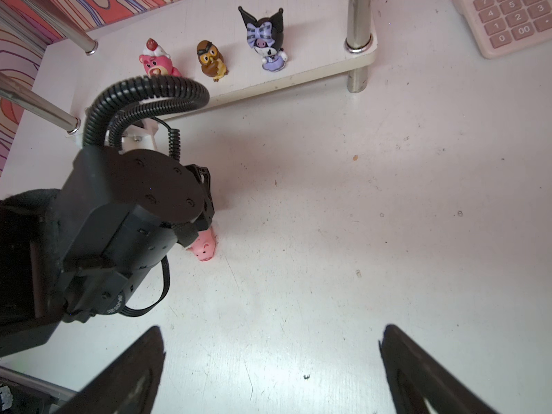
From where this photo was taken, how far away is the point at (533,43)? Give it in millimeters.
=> 283 mm
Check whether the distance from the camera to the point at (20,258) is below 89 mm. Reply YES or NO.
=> NO
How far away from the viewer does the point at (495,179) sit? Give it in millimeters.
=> 262 mm
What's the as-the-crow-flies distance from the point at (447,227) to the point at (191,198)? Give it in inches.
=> 10.7 in
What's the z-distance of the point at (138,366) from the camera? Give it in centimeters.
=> 7.6 cm
